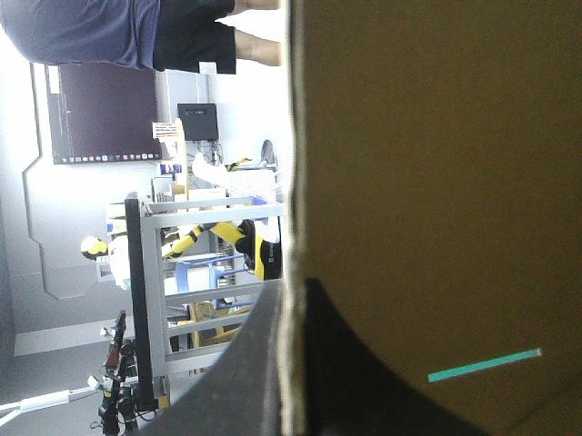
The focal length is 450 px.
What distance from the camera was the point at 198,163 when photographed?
2483 mm

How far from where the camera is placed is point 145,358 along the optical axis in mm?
1707

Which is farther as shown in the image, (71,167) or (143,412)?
(71,167)

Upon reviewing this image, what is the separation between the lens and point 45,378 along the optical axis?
15.035 ft

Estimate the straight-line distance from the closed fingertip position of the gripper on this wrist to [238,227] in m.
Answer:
3.592

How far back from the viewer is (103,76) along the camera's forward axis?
5084mm

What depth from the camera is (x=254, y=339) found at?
8.6 cm

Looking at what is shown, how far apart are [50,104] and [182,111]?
1.405 metres

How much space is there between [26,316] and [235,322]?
363.4 cm

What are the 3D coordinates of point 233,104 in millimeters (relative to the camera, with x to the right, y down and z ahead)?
(-566, -944, 4675)

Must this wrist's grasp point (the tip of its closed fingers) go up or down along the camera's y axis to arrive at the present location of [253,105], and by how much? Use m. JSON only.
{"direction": "up", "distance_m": 0.829}

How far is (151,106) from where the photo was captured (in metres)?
5.239

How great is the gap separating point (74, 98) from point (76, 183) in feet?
3.166

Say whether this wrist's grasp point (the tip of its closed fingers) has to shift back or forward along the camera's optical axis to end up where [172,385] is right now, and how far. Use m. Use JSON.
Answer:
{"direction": "forward", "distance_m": 1.805}

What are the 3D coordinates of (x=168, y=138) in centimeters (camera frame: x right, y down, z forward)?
(-91.3, -43.8, 345.4)

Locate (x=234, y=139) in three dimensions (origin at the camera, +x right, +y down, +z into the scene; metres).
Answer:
(-0.565, -0.593, 4.738)

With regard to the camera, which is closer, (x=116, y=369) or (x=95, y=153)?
(x=116, y=369)

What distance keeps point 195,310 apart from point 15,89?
10.819 feet

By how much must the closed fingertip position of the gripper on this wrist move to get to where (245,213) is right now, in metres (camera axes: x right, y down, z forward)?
(-0.177, 0.046, 1.763)

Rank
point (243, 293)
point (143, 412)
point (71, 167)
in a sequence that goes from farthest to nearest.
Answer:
point (71, 167) → point (243, 293) → point (143, 412)

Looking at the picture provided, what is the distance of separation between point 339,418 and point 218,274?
4929 mm

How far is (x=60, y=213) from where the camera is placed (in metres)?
5.242

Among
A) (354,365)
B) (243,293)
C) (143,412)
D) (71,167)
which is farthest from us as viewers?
(71,167)

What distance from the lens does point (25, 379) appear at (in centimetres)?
459.4

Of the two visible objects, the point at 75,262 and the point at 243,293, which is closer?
the point at 243,293

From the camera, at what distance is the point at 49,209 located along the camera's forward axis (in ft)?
17.064

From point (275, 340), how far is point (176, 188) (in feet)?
11.411
